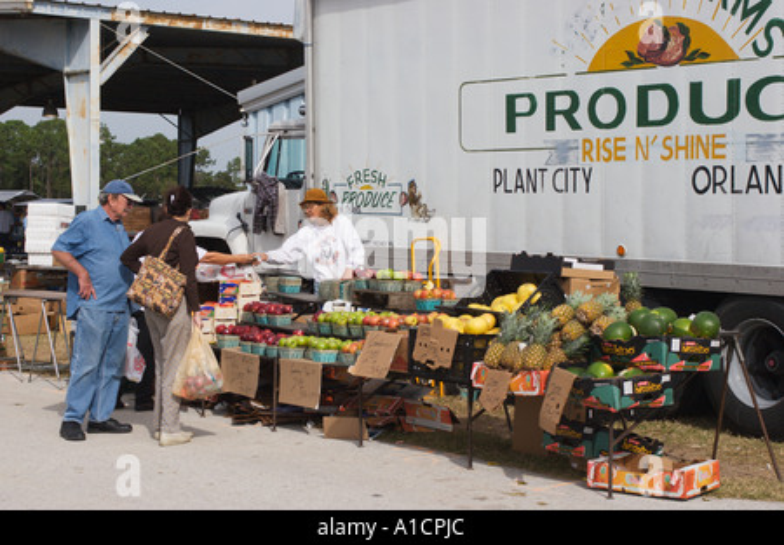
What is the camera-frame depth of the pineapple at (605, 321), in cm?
757.6
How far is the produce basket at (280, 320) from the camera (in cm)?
1032.8
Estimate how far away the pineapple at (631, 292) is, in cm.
858.6
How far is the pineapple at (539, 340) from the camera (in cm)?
751.6
